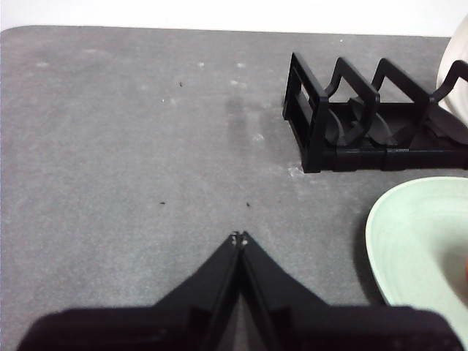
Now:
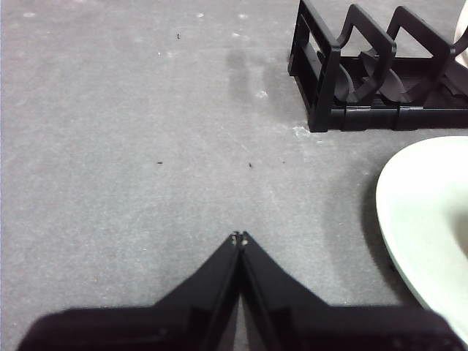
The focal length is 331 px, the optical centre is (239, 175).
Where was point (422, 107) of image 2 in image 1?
[407, 149]
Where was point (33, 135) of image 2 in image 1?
[44, 178]
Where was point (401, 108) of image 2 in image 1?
[388, 150]
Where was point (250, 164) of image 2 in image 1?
[248, 204]
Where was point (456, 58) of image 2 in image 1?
[439, 103]
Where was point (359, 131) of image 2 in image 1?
[350, 171]
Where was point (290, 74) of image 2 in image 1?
[285, 119]
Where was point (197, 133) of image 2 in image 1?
[197, 174]
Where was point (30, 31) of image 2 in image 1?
[42, 79]
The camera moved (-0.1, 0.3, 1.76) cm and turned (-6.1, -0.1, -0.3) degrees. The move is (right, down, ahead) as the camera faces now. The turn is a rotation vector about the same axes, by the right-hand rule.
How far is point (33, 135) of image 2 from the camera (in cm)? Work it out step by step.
Match in image 1: (44, 178)
Lens distortion: small
With the camera's turn undone = (44, 178) rotated by (6.1, 0.1, 0.3) degrees = (44, 142)
Disparity in x = 44 - 33 = 11 px
Pixels from centre = 44 - 239 = -195 px
Depth = (focal length * move right - pixels from centre * move ahead) / disparity = (331 * (-0.1) - (-195) * 1.76) / 11 = (-33.1 - (-343.2)) / 11 = 310.1 / 11 = 28.2 cm
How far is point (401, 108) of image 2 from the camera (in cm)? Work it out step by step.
Match in image 1: (388, 150)
Lens distortion: small
With the camera's turn undone = (388, 150) rotated by (6.1, 0.1, 0.3) degrees = (391, 115)
Disparity in x = 391 - 401 = -10 px
Pixels from centre = 391 - 239 = 152 px
Depth = (focal length * move right - pixels from centre * move ahead) / disparity = (331 * (-0.1) - 152 * 1.76) / (-10) = (-33.1 - 267.52) / (-10) = -300.62 / (-10) = 30.1 cm
